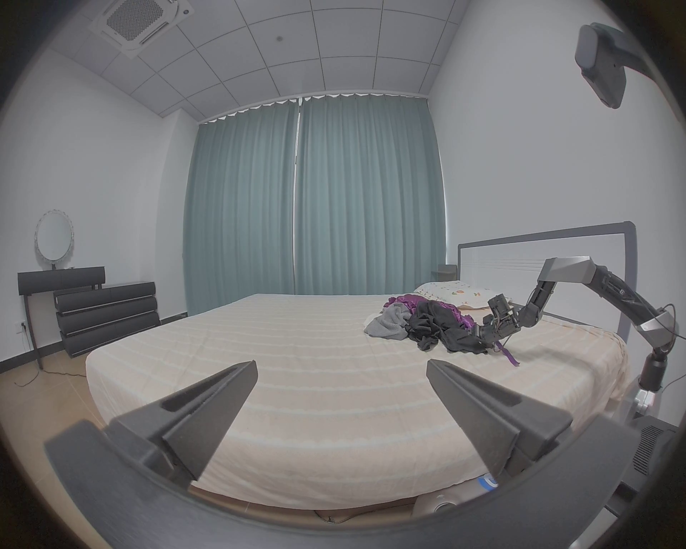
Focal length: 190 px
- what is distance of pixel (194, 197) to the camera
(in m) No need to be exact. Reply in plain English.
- Pixel (194, 197) is at a depth of 2.00 m.
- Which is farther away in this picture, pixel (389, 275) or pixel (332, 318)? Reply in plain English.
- Of pixel (389, 275) and pixel (332, 318), the one farther from the camera is pixel (389, 275).
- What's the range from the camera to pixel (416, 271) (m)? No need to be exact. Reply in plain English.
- From where the picture was taken, pixel (416, 271) is about 1.97 m away.
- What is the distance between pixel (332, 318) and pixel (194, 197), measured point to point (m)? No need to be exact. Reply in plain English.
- Taking depth into account, pixel (332, 318) and pixel (194, 197) are 2.56 m apart.
